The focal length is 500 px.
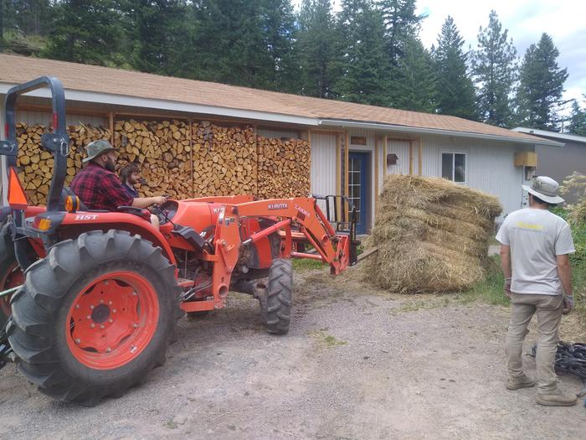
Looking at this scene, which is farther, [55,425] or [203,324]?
[203,324]

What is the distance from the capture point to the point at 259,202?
212 inches

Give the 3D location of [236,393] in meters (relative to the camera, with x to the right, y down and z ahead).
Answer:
(-0.44, 1.35, 3.88)

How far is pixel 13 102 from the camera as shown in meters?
4.17

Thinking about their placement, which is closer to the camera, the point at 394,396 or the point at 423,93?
the point at 394,396

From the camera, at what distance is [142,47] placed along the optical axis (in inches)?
995

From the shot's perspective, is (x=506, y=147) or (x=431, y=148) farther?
(x=506, y=147)

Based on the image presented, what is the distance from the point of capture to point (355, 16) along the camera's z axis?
35188 millimetres

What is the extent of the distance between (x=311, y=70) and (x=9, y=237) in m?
31.1

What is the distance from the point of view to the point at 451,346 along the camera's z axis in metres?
5.06

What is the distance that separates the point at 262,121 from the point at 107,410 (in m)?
7.30

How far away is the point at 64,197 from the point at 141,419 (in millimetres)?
1832

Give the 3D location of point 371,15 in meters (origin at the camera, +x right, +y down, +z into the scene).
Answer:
(5.38, -14.04, 34.25)

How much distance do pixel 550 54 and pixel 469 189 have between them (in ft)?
169

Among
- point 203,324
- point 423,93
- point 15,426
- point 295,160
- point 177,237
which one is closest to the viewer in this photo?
point 15,426

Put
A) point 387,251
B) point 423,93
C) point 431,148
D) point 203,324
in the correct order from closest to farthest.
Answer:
point 203,324 < point 387,251 < point 431,148 < point 423,93

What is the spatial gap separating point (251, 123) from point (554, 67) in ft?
167

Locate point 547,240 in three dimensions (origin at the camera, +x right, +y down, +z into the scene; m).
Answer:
(1.99, 0.16, 3.89)

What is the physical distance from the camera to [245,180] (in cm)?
980

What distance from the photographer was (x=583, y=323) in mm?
5773

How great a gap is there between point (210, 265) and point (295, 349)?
1190 mm

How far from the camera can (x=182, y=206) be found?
5066 millimetres

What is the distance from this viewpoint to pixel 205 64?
25953 mm
